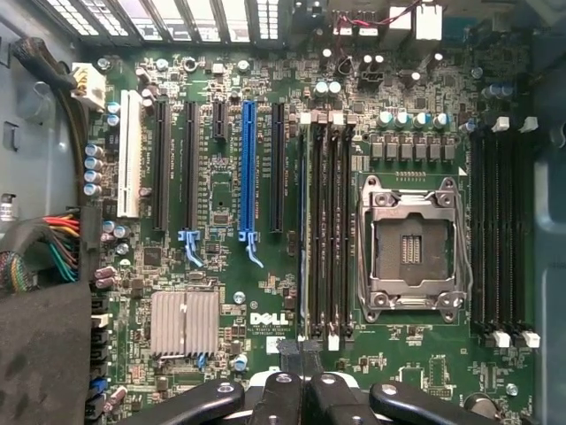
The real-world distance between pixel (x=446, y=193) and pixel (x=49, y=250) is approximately 26cm.
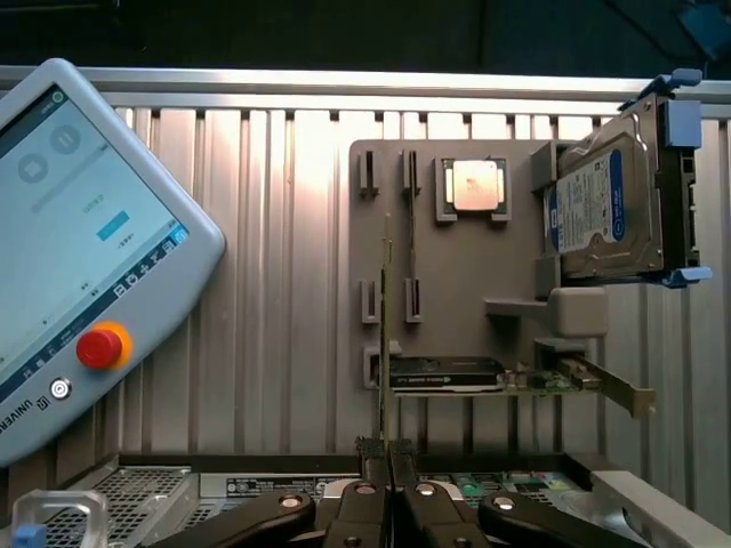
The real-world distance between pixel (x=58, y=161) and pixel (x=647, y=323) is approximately 52cm.
